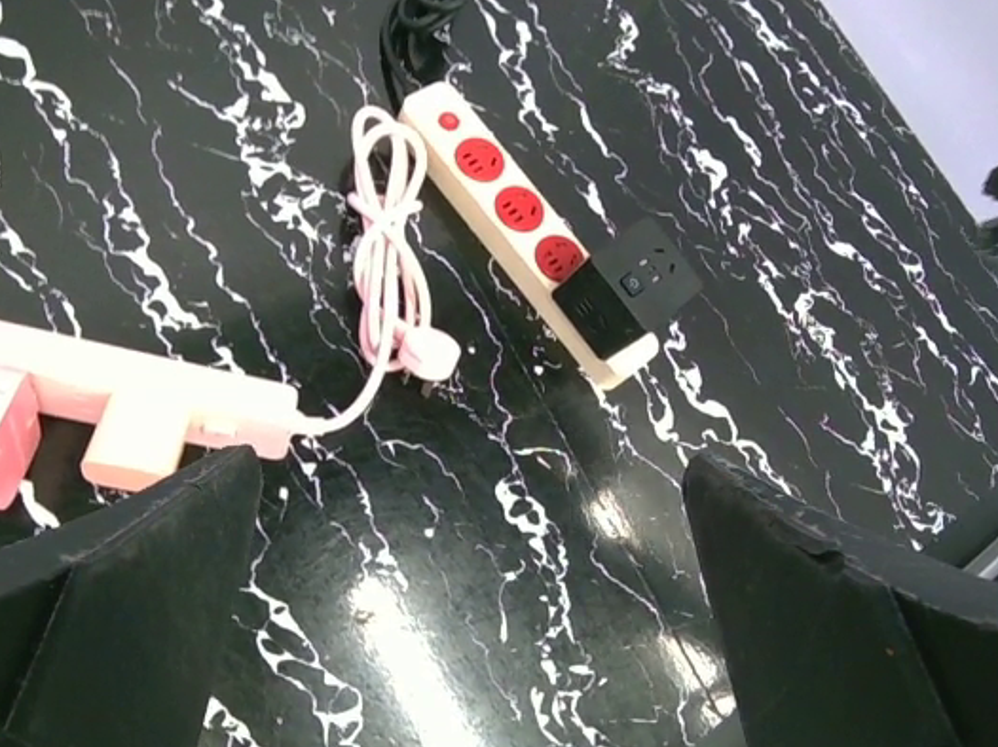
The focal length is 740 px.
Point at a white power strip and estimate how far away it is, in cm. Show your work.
Pixel: (528, 239)
Opposite edges: (494, 256), (552, 210)
Apparent size = √((552 - 494)² + (256 - 210)²) = 74 px
Physical size ≈ 5.2 cm
Distance from the camera = focal length · physical size / apparent size = 740 · 5.2 / 74 = 52.0 cm
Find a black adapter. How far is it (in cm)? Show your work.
Pixel: (634, 283)
Opposite edges: (576, 328), (679, 253)
Apparent size = √((679 - 576)² + (328 - 253)²) = 127 px
Physical size ≈ 7.9 cm
Distance from the camera = focal length · physical size / apparent size = 740 · 7.9 / 127 = 46.0 cm
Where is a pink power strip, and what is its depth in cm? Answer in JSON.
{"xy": [148, 402], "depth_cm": 38.0}
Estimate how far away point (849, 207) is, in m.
0.666
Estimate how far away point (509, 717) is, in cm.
43.3
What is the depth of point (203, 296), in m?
0.457
